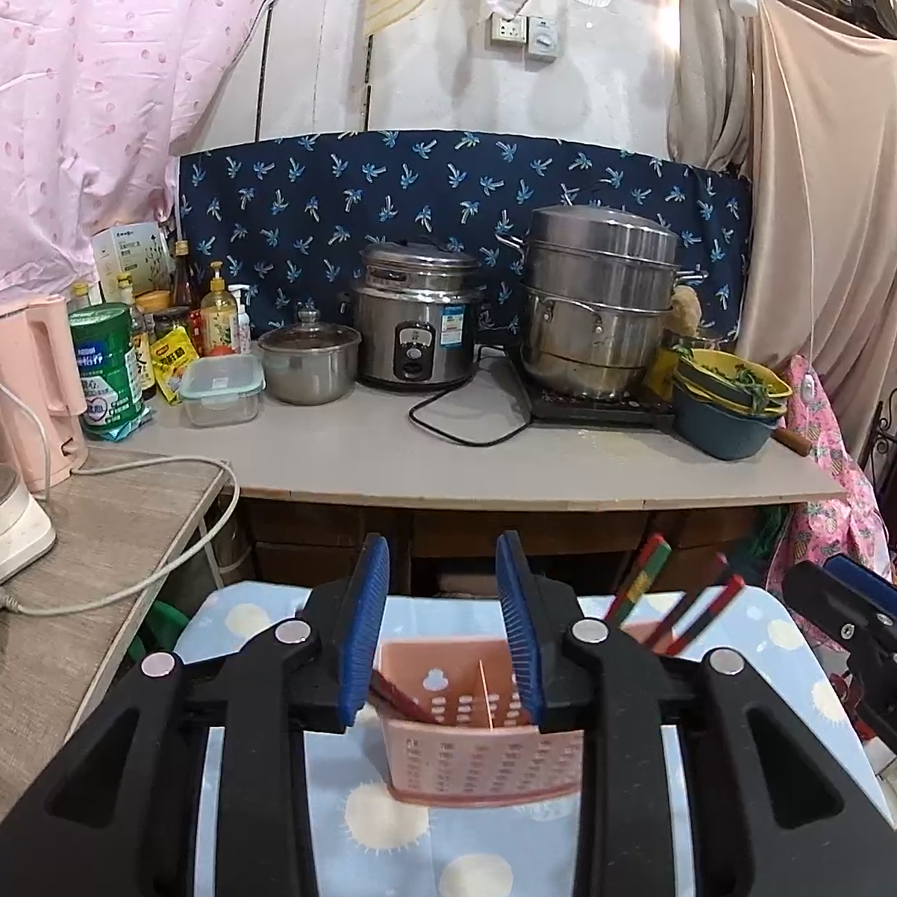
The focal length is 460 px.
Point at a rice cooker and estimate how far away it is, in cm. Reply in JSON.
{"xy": [421, 318], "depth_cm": 78.2}
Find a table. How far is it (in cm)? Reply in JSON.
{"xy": [514, 456], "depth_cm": 67.5}
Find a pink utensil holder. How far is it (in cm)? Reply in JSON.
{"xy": [480, 736], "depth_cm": 19.4}
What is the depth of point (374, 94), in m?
0.91
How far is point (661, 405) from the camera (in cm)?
78.9
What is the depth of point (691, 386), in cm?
70.3
